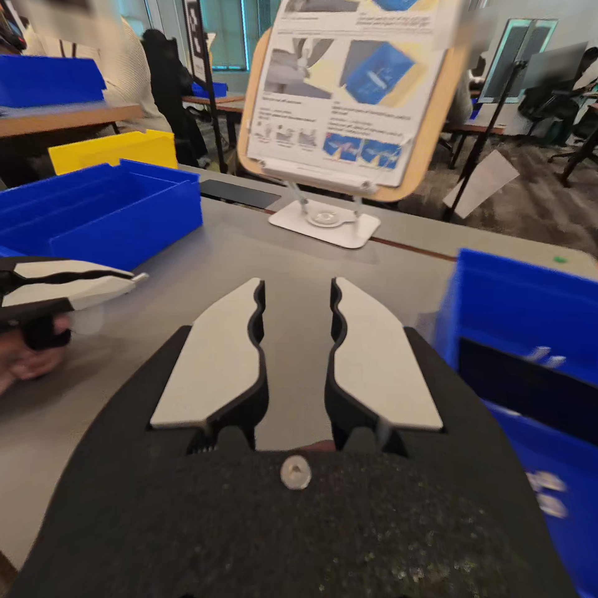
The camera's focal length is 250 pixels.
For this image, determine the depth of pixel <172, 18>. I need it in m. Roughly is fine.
4.61 m.
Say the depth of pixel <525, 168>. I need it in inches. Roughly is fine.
140 in.
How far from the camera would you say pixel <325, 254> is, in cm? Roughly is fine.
48 cm.
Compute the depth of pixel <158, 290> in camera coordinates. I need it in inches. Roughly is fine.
16 in.
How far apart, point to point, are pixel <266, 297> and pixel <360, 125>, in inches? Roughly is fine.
12 in.
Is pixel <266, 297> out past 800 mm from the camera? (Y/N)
N.
